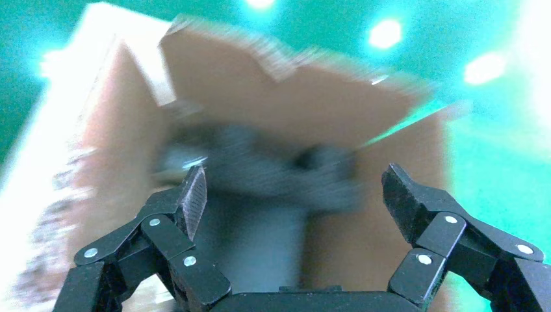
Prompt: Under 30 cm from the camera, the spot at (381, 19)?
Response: nope

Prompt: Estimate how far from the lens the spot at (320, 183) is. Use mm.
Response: 294 mm

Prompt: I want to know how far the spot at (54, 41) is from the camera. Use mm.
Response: 363 mm

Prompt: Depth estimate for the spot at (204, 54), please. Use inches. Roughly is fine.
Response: 9 in

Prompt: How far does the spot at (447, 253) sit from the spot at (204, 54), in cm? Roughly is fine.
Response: 20 cm

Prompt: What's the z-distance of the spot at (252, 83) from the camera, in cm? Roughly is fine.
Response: 24 cm

